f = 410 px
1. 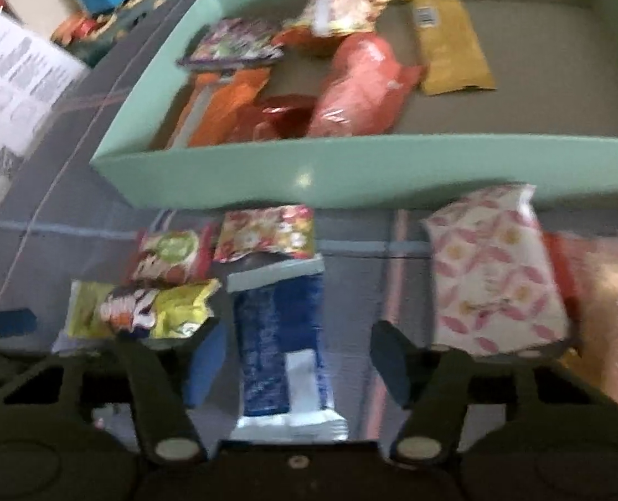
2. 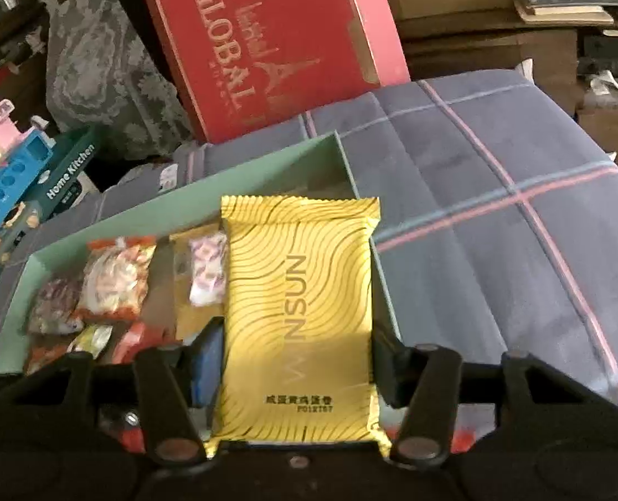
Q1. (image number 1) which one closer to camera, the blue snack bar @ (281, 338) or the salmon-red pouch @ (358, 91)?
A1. blue snack bar

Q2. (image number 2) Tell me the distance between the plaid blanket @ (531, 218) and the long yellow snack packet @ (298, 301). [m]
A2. 0.236

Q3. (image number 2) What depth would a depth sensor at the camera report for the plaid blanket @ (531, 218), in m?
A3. 0.289

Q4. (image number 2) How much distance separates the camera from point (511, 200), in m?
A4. 0.307

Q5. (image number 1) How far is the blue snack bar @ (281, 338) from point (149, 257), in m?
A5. 0.105

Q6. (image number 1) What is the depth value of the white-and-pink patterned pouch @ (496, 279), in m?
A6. 0.170

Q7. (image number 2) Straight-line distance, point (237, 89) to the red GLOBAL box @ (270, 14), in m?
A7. 0.121

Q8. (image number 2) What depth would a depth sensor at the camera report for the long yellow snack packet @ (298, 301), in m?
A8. 0.139

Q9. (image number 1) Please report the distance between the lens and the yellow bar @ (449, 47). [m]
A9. 0.261

